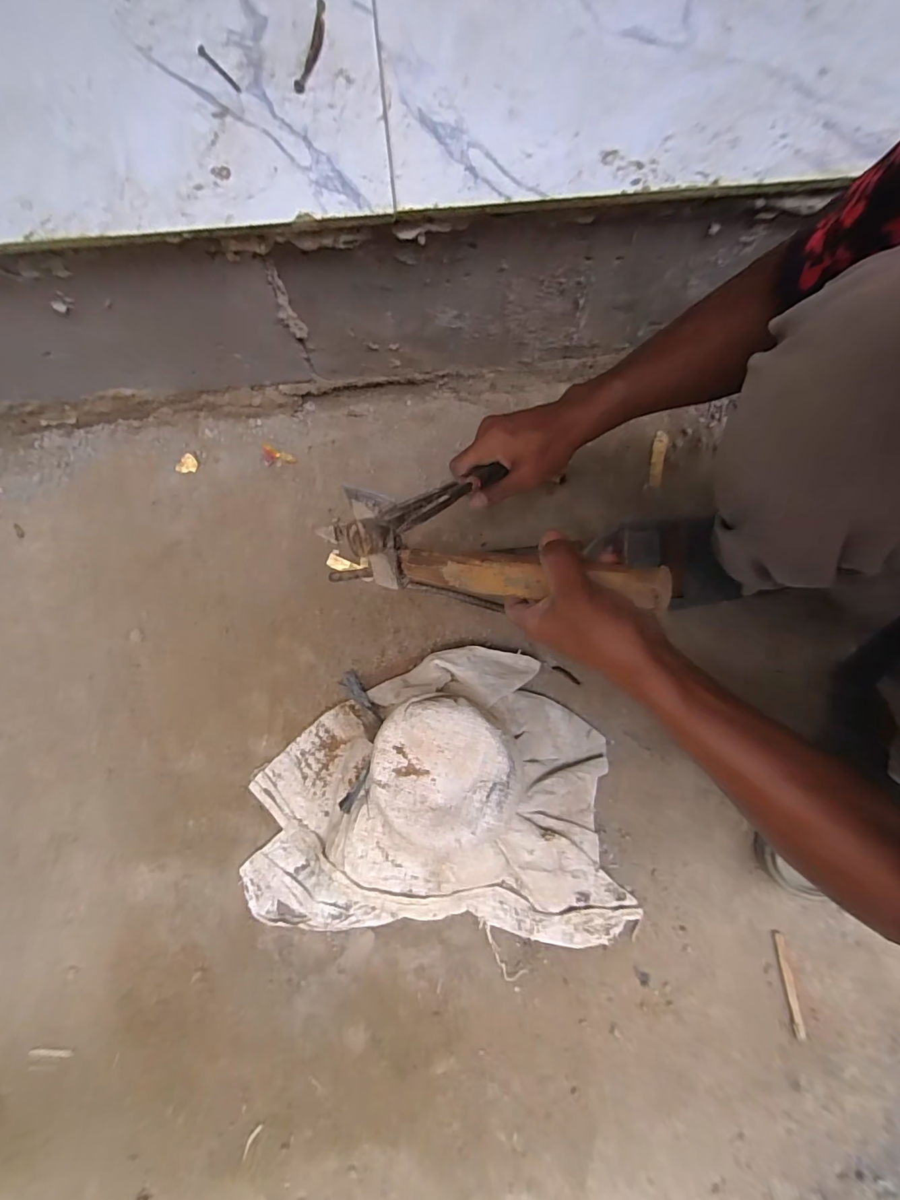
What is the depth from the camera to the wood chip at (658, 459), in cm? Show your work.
Opposite edges: (663, 430), (651, 488)
Real size parallel to the image plane ≈ 7.6 cm
Size in pixels = √((663 - 651)² + (488 - 430)²) = 59 px
Focal length ≈ 480 px
Distance = focal length · real size / size in pixels = 480 · 7.6 / 59 = 61.8 cm
